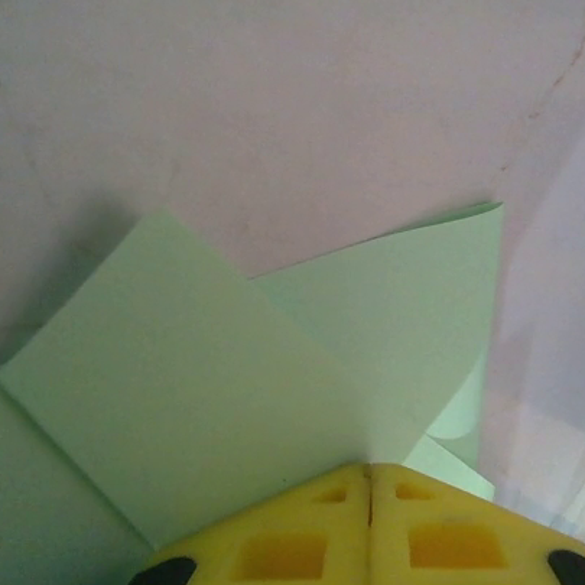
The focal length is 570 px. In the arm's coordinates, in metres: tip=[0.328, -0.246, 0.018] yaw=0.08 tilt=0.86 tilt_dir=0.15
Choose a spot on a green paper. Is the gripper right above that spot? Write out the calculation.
Green paper: pixel (12, 543)
Spot straight below the gripper: (361, 487)
Offset right in the picture ≈ -0.048 m
Offset up in the picture ≈ 0.026 m (as if seen from straight overhead; perspective puts the point's pixel below the landing spot)
Picture right, in the arm's axes = (cos(yaw), sin(yaw)) = (cos(0.08), sin(0.08)) = (0.997, 0.080)
Picture up, in the arm's axes = (-sin(yaw), cos(yaw)) = (-0.080, 0.997)
Move = offset right · picture right + offset up · picture up = -0.048 · (0.997, 0.080) + 0.026 · (-0.080, 0.997) = (-0.050, 0.022) m
Goal = tip + move = (0.328, -0.246) + (-0.050, 0.022) = (0.278, -0.224) m
Length of the move = √((-0.050)² + 0.022²) = 0.055 m
Lined up (within 0.02 m)? 0.055 ≥ 0.02, so no
